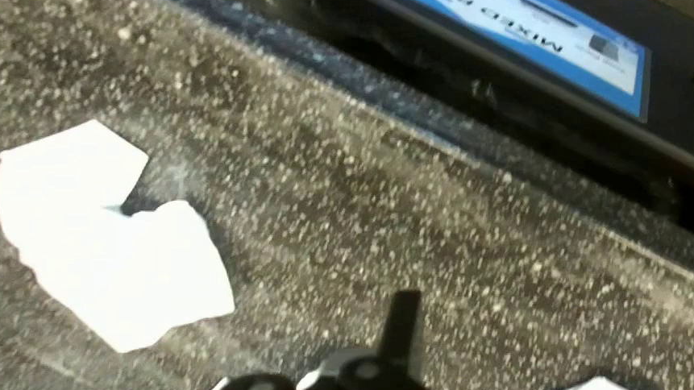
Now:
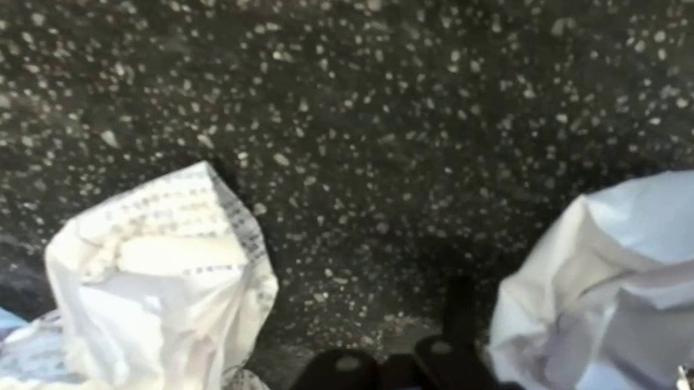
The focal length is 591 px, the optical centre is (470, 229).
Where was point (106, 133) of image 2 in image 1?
[324, 333]
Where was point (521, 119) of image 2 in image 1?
[513, 358]
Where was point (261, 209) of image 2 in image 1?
hidden
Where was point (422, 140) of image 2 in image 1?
[468, 359]
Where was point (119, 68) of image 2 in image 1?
[338, 311]
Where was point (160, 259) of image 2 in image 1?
out of view
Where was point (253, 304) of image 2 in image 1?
out of view
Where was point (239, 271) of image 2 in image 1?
out of view
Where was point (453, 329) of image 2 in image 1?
on the gripper
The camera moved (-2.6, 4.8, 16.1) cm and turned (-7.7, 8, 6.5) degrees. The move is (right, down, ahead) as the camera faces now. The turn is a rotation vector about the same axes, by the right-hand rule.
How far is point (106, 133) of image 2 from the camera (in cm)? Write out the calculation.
In image 1: (324, 333)
Lens distortion: small
Corrected for the turn = (324, 333) rotated by (7.7, -8, -6.5) degrees = (245, 276)
Disparity in y = 276 − 133 = 143 px
Pixels from centre = 276 − 229 = 47 px
Depth = (focal length × move down − pixels from centre × move ahead) ÷ disparity = (591 × 4.8 − 47 × 16.1) ÷ 143 = (2836.8 − 756.7) ÷ 143 = 2080.1 ÷ 143 = 14.5 cm
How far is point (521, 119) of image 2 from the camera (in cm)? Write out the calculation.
In image 1: (513, 358)
Lens distortion: small
Corrected for the turn = (513, 358) rotated by (7.7, -8, -6.5) degrees = (440, 276)
Disparity in y = 276 − 119 = 157 px
Pixels from centre = 276 − 229 = 47 px
Depth = (focal length × move down − pixels from centre × move ahead) ÷ disparity = (591 × 4.8 − 47 × 16.1) ÷ 157 = (2836.8 − 756.7) ÷ 157 = 2080.1 ÷ 157 = 13.2 cm
